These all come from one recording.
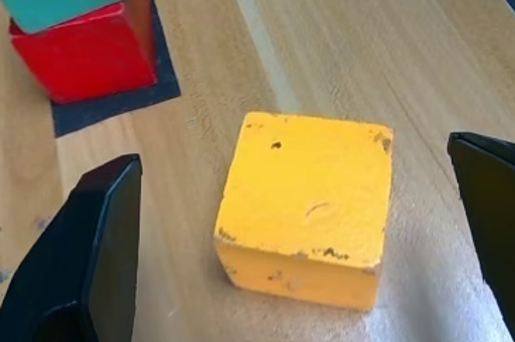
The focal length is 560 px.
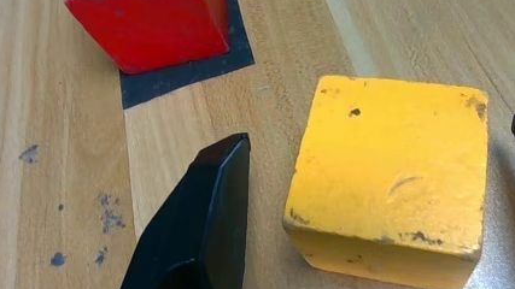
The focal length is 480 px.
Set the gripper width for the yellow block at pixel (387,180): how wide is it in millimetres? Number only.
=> 41
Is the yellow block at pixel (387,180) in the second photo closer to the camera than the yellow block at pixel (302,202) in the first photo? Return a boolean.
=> True
